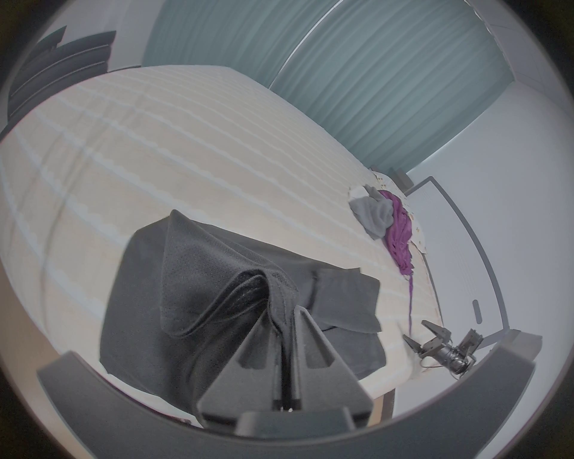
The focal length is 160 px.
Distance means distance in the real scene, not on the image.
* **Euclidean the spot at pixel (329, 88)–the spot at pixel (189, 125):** 141.7 cm.
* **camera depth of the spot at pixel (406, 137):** 120.3 cm.
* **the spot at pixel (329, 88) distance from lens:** 104.8 cm.
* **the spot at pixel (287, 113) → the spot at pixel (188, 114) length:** 63.6 cm.
